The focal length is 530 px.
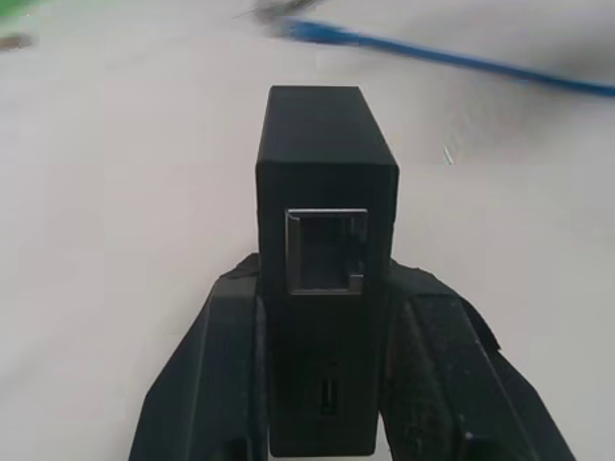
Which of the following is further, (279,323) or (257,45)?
(257,45)

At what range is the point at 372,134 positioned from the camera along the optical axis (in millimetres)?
84

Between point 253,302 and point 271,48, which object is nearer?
point 253,302

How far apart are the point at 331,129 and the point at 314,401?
0.148ft

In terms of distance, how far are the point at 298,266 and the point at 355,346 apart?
16 millimetres

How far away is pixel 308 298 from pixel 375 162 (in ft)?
0.076

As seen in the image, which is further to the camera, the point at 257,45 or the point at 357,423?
the point at 257,45

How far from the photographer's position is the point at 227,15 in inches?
11.94

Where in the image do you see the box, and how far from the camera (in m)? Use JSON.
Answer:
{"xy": [324, 162], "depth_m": 0.073}

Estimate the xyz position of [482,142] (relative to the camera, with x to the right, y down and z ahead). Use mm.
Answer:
(76, -38, 233)

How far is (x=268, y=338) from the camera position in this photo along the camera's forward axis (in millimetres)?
82

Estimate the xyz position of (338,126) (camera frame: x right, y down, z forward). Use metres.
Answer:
(0.005, -0.017, 0.088)

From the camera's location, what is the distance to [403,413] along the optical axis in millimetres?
76

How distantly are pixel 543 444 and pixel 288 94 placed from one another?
2.96 inches

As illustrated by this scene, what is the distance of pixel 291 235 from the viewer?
0.078m

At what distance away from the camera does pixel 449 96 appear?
0.260 metres

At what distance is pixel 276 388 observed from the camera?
0.085m

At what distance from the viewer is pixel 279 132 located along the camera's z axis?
8.5 cm
